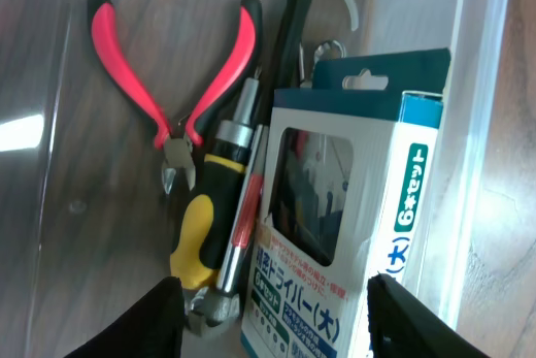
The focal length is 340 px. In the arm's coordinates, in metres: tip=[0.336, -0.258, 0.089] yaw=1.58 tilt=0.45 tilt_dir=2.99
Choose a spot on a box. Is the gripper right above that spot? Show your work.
Box: pixel (338, 250)
Going straight down, the gripper lands at: (274, 230)
Gap right in the image ≈ 0.019 m
Gap up in the image ≈ 0.008 m, ignoring height (the point only appears below the landing spot because of the viewpoint)
Image right, in the arm's axes = (cos(yaw), sin(yaw)) = (cos(1.58), sin(1.58)) = (-0.009, 1.000)
Image up, in the arm's axes = (-sin(yaw), cos(yaw)) = (-1.000, -0.009)
Move = gap right × image right + gap up × image up = 0.019 × (-0.009, 1.000) + 0.008 × (-1.000, -0.009) = (-0.008, 0.019) m
Goal = tip + move = (0.336, -0.258) + (-0.008, 0.019) = (0.328, -0.239) m
Length of the move = √((-0.008)² + 0.019²) = 0.021 m
Lined up (within 0.02 m)? 0.021 ≥ 0.02, so no
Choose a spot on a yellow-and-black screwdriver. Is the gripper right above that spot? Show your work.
Yellow-and-black screwdriver: pixel (207, 220)
Going straight down, the gripper lands at: (274, 230)
Gap right in the image ≈ -0.031 m
Gap up in the image ≈ 0.012 m
Image right, in the arm's axes = (cos(yaw), sin(yaw)) = (cos(1.58), sin(1.58)) = (-0.009, 1.000)
Image up, in the arm's axes = (-sin(yaw), cos(yaw)) = (-1.000, -0.009)
Move = gap right × image right + gap up × image up = -0.031 × (-0.009, 1.000) + 0.012 × (-1.000, -0.009) = (-0.012, -0.031) m
Goal = tip + move = (0.336, -0.258) + (-0.012, -0.031) = (0.324, -0.289) m
Length of the move = √((-0.012)² + (-0.031)²) = 0.033 m
Lined up (within 0.02 m)? 0.033 ≥ 0.02, so no
